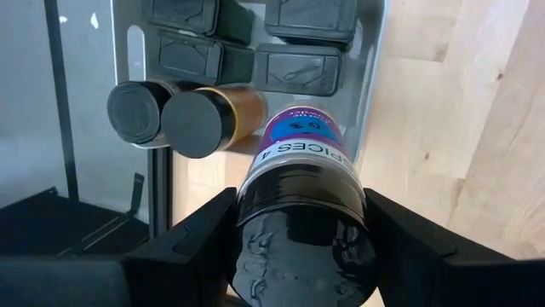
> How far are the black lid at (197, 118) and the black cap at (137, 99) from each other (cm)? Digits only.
4.7
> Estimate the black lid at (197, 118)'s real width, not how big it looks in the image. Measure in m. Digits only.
0.046
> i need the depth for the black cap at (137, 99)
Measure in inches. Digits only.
7.2
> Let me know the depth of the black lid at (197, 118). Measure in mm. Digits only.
174
